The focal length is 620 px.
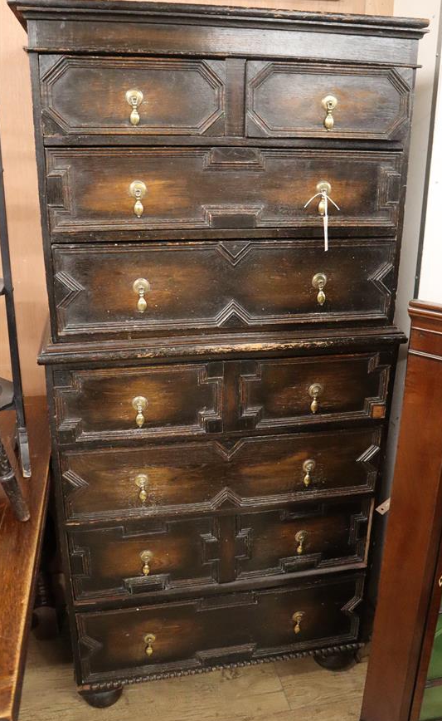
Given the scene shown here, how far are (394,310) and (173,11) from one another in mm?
945

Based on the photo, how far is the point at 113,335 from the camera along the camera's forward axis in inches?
62.6

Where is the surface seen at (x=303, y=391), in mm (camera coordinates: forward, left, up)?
(1743, -233, -87)

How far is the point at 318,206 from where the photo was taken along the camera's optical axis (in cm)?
161

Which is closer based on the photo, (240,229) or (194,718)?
(240,229)

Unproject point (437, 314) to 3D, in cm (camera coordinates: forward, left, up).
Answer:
(141, -49, 10)

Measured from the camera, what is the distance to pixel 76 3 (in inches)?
52.9

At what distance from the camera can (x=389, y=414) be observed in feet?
6.01

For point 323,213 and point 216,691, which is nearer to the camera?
point 323,213

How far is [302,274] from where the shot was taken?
1658 mm

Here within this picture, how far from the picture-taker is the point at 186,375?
5.42ft

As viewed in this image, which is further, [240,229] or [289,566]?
[289,566]

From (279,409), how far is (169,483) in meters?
0.37

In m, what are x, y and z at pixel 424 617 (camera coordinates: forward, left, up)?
(1.64, -0.54, -0.68)

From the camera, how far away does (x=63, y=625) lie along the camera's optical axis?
2.25m

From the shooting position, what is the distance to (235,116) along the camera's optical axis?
1506mm

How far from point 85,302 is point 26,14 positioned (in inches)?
25.5

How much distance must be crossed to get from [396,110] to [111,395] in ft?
3.41

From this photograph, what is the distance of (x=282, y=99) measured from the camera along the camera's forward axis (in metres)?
1.52

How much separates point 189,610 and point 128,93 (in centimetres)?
145

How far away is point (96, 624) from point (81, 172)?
128cm
